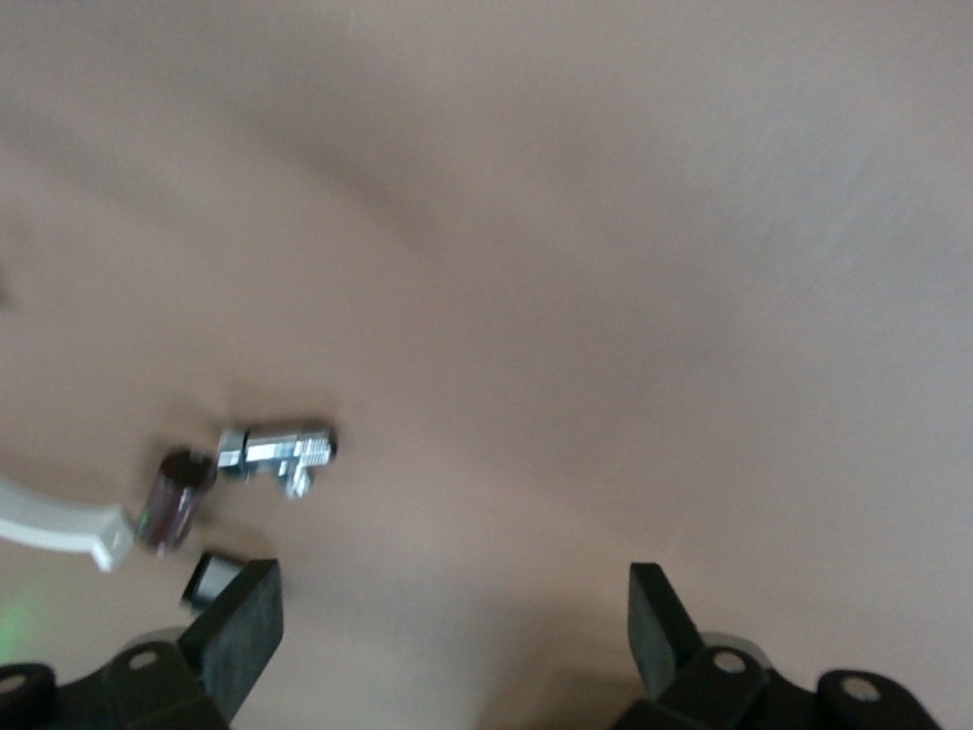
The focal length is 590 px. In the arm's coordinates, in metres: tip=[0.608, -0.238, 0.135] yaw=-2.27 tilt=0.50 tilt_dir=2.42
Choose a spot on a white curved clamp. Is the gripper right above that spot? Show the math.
White curved clamp: pixel (38, 520)
Where the gripper would land: (470, 337)
Error right in the picture ≈ -0.258 m
Error up in the picture ≈ -0.115 m
Picture right, in the arm's axes = (cos(yaw), sin(yaw)) = (cos(-2.27), sin(-2.27)) = (-0.644, -0.765)
Picture up, in the arm's axes = (-sin(yaw), cos(yaw)) = (0.765, -0.644)
Move = error right * picture right + error up * picture up = -0.258 * (-0.644, -0.765) + (-0.115) * (0.765, -0.644) = (0.078, 0.271) m
New position = tip + move = (0.608, -0.238) + (0.078, 0.271) = (0.686, 0.033) m
Distance to move = sqrt(0.078^2 + 0.271^2) = 0.282 m
Lined up (within 0.02 m)? 0.282 >= 0.02, so no
